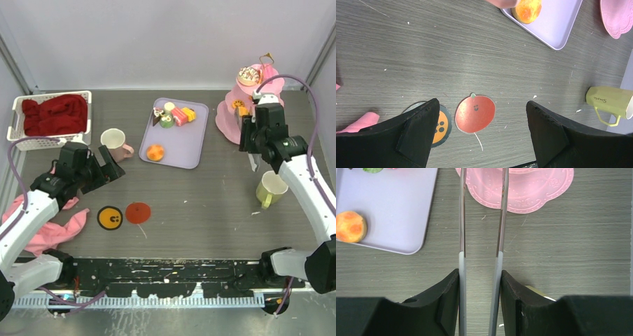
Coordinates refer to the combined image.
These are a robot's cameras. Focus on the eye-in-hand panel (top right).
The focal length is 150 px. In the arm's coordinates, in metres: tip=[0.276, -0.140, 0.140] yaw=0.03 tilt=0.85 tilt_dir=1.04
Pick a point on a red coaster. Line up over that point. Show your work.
Red coaster: at (475, 113)
Spot straight below the gripper: (444, 84)
Error right in the picture ≈ 0.058 m
Error up in the picture ≈ -0.066 m
Picture right, in the arm's axes = (cos(yaw), sin(yaw)) = (cos(0.03), sin(0.03)) = (1.000, 0.030)
Picture up, in the arm's axes = (-sin(yaw), cos(yaw)) = (-0.030, 1.000)
Move = error right · picture right + error up · picture up = 0.058 · (1.000, 0.030) + (-0.066) · (-0.030, 1.000) = (0.060, -0.064) m
Target = tip + move = (0.276, -0.140) + (0.060, -0.064) = (0.336, -0.204) m
Length of the move = √(0.060² + (-0.064)²) = 0.088 m
Lined up to begin with (within 0.02 m)? 0.088 ≥ 0.02, so no
